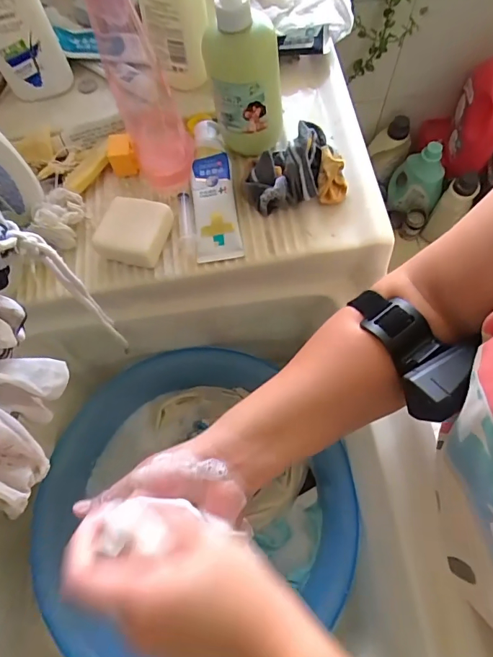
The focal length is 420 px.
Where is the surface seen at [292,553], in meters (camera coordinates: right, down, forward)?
(0.056, 0.274, 0.509)

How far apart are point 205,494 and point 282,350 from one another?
0.314m

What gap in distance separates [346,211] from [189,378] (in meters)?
0.299

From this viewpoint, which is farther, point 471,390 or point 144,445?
point 144,445

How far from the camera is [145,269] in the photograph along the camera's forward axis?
16.99 inches

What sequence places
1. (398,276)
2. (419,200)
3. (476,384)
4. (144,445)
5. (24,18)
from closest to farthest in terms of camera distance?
(476,384) < (398,276) < (24,18) < (144,445) < (419,200)

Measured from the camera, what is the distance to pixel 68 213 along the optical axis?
44.1 centimetres

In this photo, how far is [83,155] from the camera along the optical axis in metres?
0.488

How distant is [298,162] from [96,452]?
44.2cm

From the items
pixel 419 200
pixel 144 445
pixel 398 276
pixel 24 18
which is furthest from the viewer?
pixel 419 200

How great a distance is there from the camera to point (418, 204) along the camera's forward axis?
1.499m

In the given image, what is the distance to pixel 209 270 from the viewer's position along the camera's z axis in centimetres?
43.2

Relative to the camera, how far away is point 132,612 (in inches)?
8.47

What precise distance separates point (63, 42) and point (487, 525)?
648 millimetres

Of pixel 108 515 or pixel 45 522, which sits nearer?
pixel 108 515

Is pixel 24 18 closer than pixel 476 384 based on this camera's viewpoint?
No

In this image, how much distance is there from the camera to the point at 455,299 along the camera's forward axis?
280 millimetres

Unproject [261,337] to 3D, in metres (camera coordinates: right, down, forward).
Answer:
(0.019, 0.012, 0.551)

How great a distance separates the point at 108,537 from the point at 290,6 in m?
0.589

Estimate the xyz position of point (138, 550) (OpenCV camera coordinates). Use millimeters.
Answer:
(-59, 122, 230)

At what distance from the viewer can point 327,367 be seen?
0.298 metres

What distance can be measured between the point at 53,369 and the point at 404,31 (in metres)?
1.267

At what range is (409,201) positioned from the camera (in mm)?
1515
